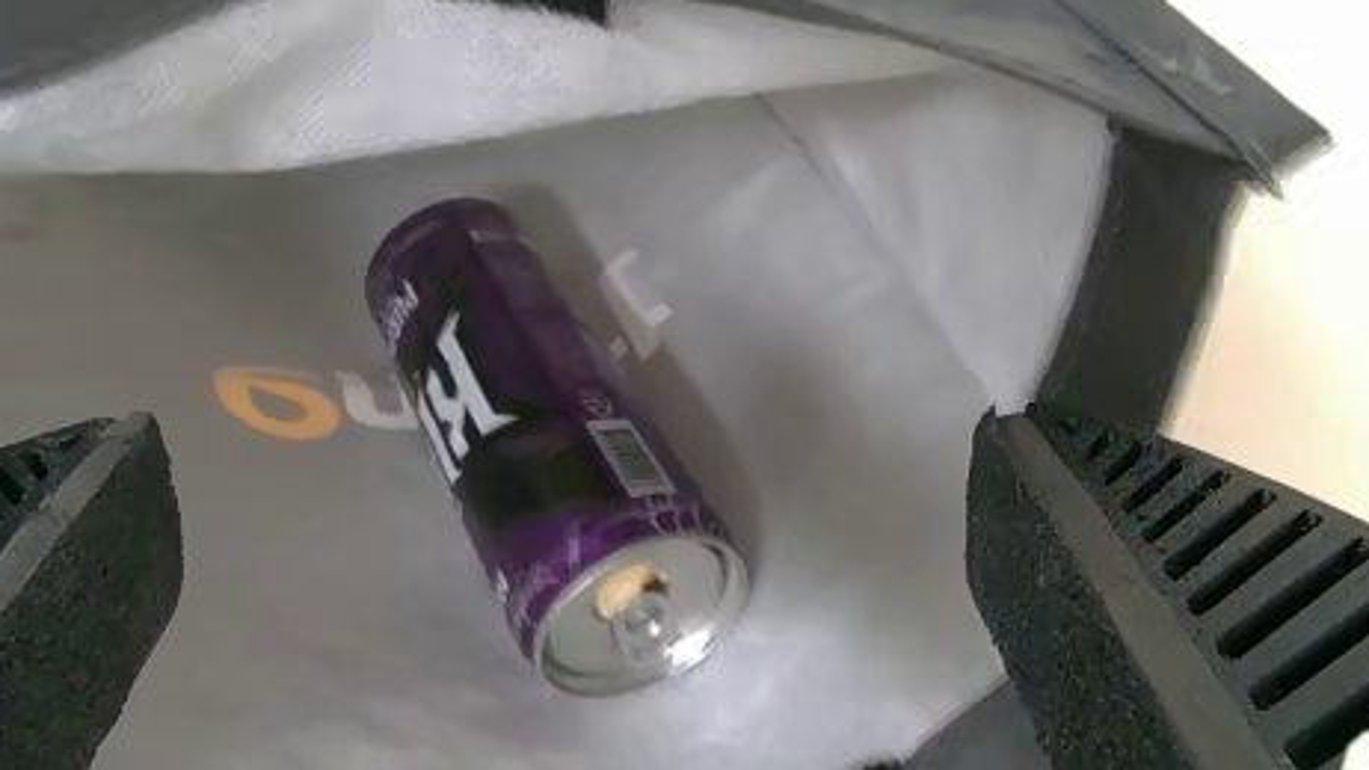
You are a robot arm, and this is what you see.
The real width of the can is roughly 5 cm.
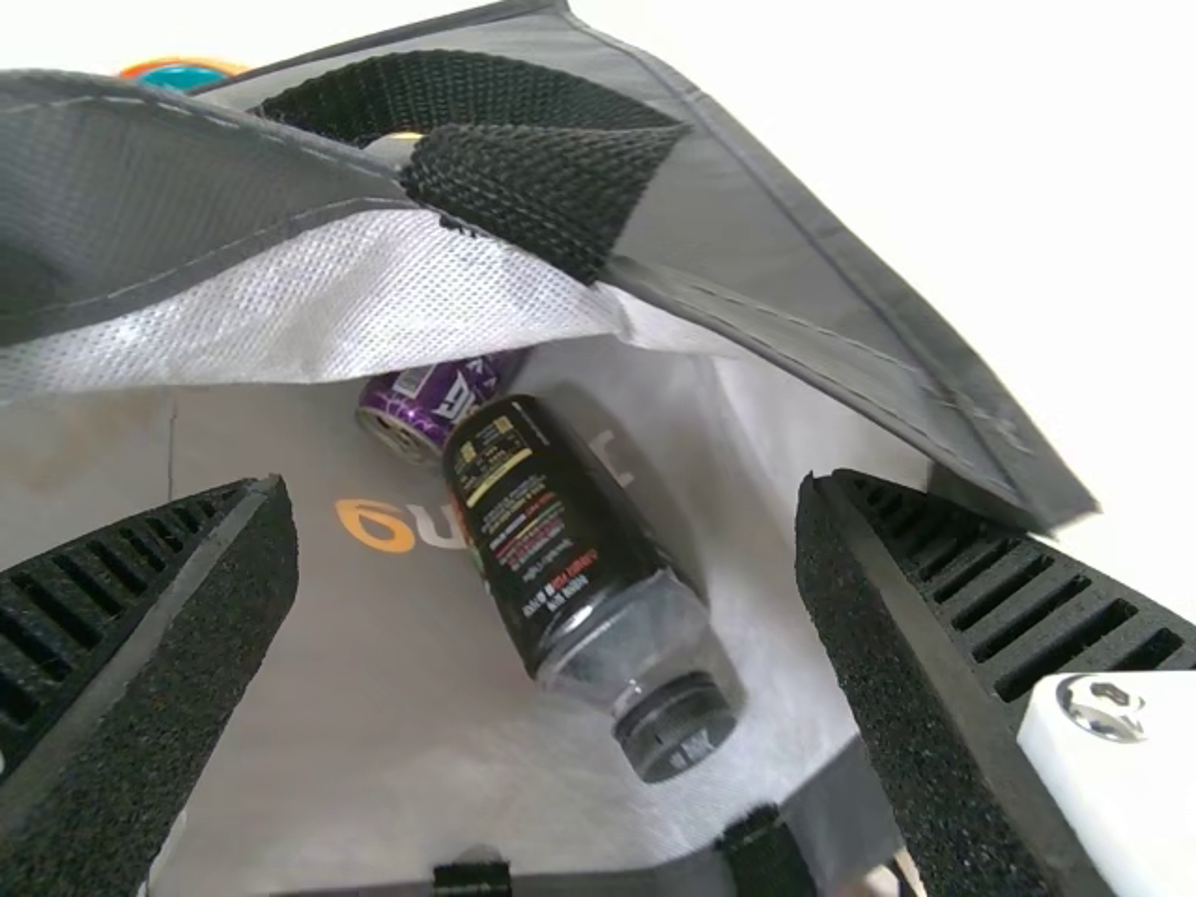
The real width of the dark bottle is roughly 6 cm.
